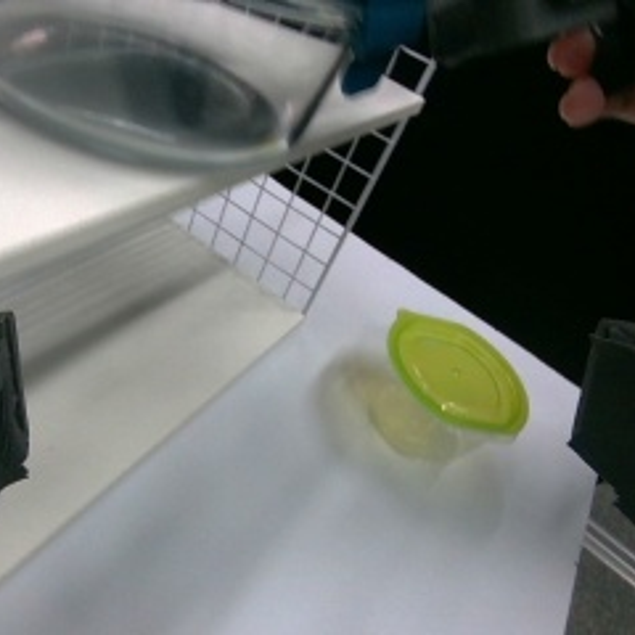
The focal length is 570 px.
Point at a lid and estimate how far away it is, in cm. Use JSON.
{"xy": [461, 379], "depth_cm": 38.8}
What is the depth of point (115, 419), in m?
0.330
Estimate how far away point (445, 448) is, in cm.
40.9
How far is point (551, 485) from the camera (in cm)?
42.7
